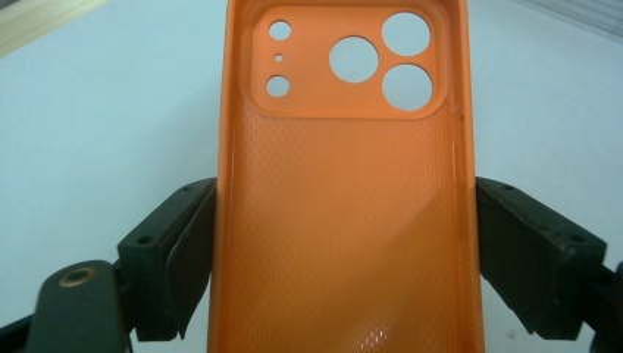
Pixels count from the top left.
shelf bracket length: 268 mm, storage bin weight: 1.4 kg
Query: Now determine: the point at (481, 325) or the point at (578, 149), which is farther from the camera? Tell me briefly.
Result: My answer is the point at (578, 149).
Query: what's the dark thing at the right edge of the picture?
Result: it's one of the gripper's black fingers.
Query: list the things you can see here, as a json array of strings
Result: ["orange phone case", "black gripper fingers", "white surface"]
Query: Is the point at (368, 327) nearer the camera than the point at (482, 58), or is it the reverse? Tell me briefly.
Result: The point at (368, 327) is in front.
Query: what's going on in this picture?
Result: an orange phone case with round camera cutouts sits between two black gripper fingers over a white surface.
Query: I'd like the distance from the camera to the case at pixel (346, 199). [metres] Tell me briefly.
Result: Roughly 0.091 m from the viewpoint.
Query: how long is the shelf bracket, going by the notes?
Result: 268 mm
